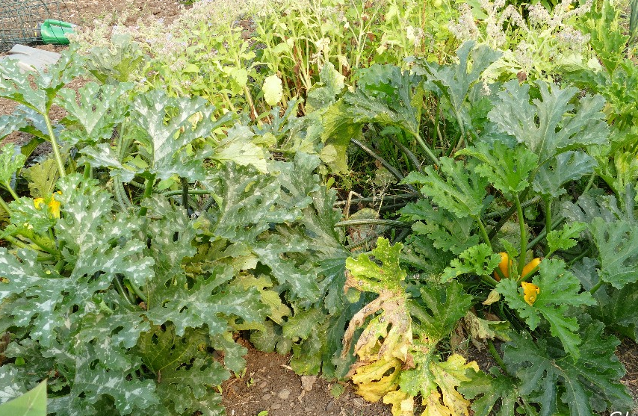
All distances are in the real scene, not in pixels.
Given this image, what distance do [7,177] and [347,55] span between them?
6.52 ft

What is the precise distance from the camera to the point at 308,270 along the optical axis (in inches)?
83.0

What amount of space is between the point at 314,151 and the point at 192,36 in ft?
3.34

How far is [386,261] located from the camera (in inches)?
74.4

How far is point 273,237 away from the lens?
202 centimetres

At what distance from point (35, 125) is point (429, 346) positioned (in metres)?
1.80

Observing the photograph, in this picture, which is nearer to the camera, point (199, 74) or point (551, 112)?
point (551, 112)

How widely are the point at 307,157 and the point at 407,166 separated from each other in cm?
69

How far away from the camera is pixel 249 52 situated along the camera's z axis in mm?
2883

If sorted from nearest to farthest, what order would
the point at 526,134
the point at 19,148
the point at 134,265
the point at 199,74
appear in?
the point at 134,265 → the point at 526,134 → the point at 19,148 → the point at 199,74

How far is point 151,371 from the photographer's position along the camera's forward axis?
6.22 feet

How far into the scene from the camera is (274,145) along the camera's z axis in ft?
8.21

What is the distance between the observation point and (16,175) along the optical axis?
2284 millimetres

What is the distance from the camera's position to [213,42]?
9.29 feet

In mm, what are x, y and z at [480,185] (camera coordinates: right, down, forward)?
(580, -81, 1989)

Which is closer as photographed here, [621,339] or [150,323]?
[150,323]

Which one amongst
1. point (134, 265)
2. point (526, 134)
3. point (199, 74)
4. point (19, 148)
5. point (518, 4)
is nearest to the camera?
point (134, 265)

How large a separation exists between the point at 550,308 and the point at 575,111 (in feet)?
4.44

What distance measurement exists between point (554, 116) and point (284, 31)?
1.61m

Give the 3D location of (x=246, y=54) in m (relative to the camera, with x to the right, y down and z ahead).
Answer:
(-0.36, -0.76, 2.81)

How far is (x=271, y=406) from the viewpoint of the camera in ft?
6.73

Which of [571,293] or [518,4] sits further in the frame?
[518,4]

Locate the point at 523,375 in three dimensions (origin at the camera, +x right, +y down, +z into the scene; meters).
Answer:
(0.69, 0.57, 1.89)
